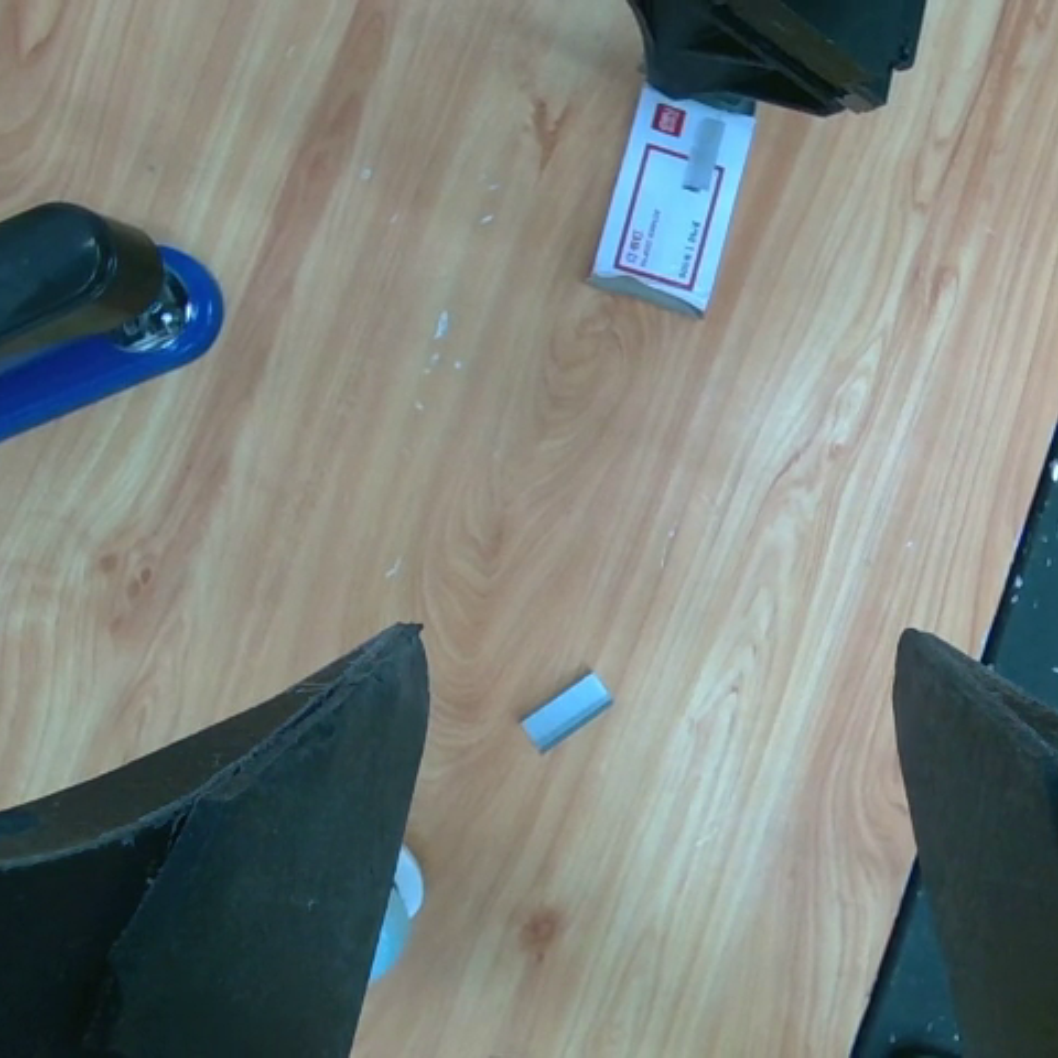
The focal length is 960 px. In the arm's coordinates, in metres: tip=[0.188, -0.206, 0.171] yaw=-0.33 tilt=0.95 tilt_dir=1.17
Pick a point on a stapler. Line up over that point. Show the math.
Stapler: pixel (49, 309)
Going straight down, the gripper lands at: (601, 618)
Gap right in the picture ~ -0.141 m
Gap up in the picture ~ 0.076 m
Picture right, in the arm's axes = (cos(yaw), sin(yaw)) = (cos(-0.33), sin(-0.33)) = (0.946, -0.324)
Picture up, in the arm's axes = (-sin(yaw), cos(yaw)) = (0.324, 0.946)
Move = gap right * picture right + gap up * picture up = -0.141 * (0.946, -0.324) + 0.076 * (0.324, 0.946) = (-0.109, 0.118) m
New position = tip + move = (0.188, -0.206) + (-0.109, 0.118) = (0.079, -0.088) m
Distance to move = sqrt((-0.109)**2 + 0.118**2) = 0.161 m
Lined up to begin with (within 0.02 m)? 0.161 >= 0.02, so no
